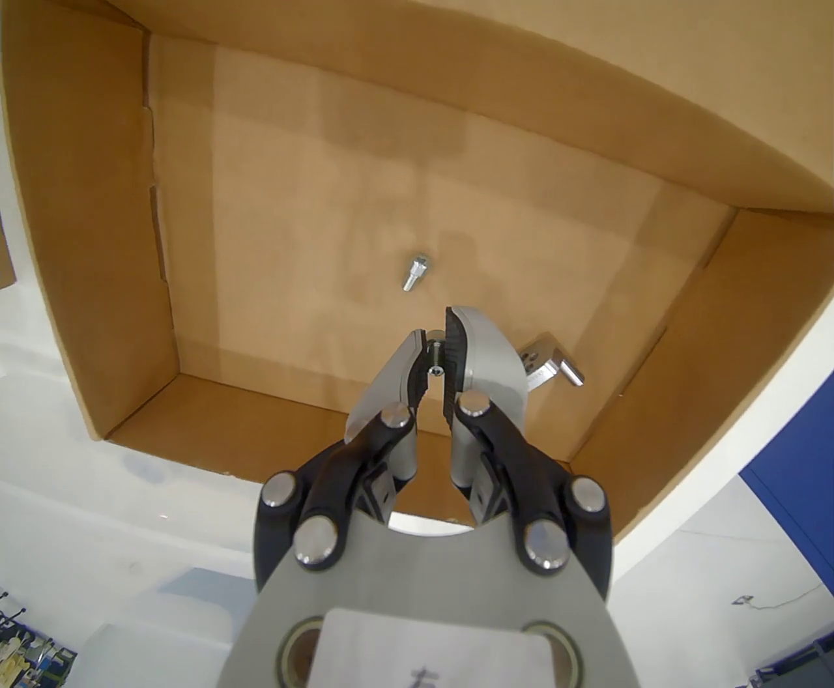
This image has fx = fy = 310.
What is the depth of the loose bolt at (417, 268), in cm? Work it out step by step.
Actual span: about 2.2 cm
Opposite edges: (409, 291), (423, 254)
Span in pixels = sqrt((423 - 409)^2 + (291 - 254)^2) = 40 px
Depth = focal length * actual span / span in pixels = 310 * 2.2 / 40 = 17.1 cm
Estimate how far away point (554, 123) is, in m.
0.13
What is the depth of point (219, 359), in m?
0.20
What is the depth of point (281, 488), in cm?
7.1
